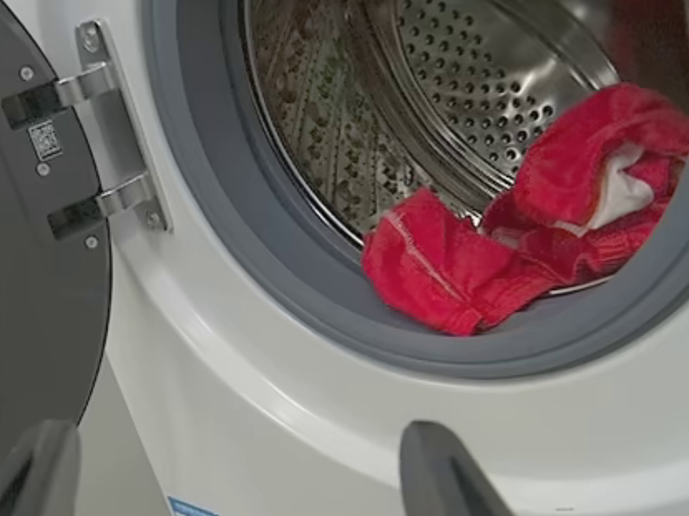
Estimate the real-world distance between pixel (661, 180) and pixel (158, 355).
About 339 mm
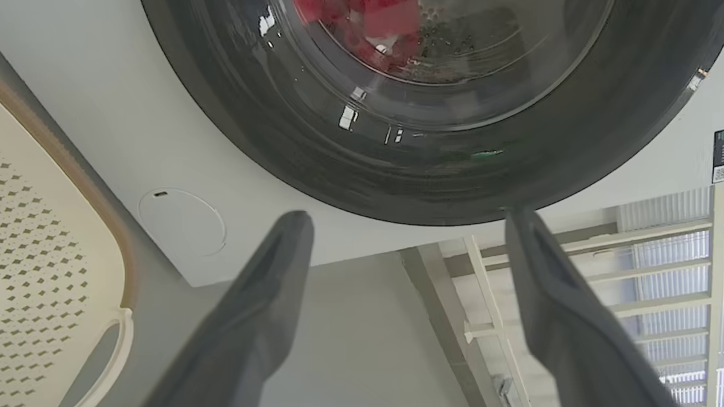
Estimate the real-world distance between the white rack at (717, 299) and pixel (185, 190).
About 1561 mm
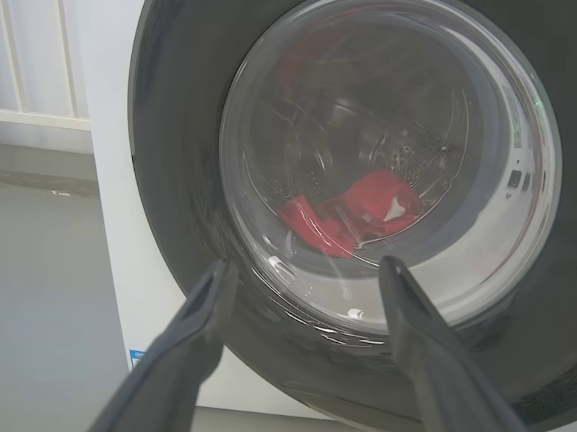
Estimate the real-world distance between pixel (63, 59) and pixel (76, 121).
About 190 mm
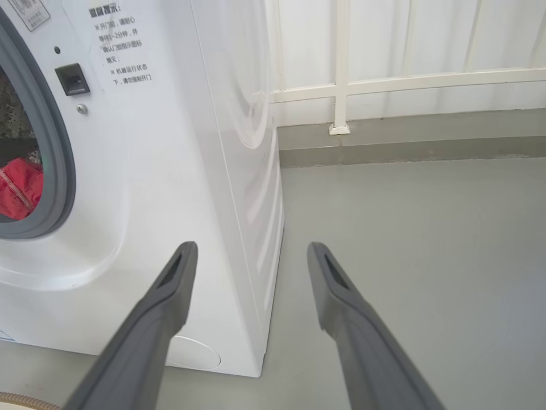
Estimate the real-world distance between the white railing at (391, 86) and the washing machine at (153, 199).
About 903 mm
